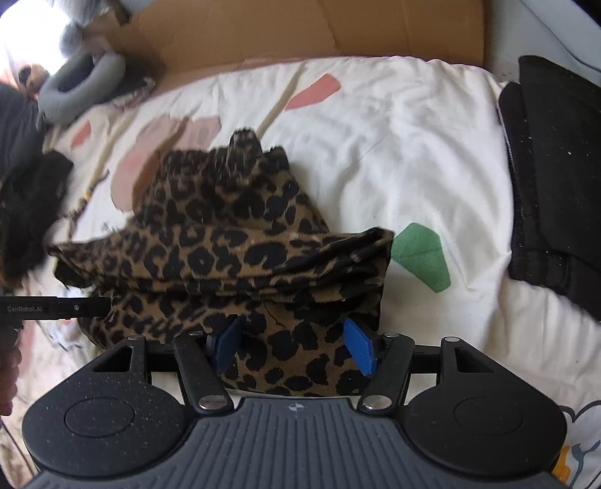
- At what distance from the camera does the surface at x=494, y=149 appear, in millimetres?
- 187 millimetres
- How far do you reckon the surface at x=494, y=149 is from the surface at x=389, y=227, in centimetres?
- 12.8 centimetres
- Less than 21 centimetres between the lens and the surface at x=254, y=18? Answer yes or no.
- no
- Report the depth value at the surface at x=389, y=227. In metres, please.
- 0.201 metres
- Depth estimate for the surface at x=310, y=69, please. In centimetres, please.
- 32.7 centimetres
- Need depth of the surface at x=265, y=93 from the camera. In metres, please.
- 0.335 metres
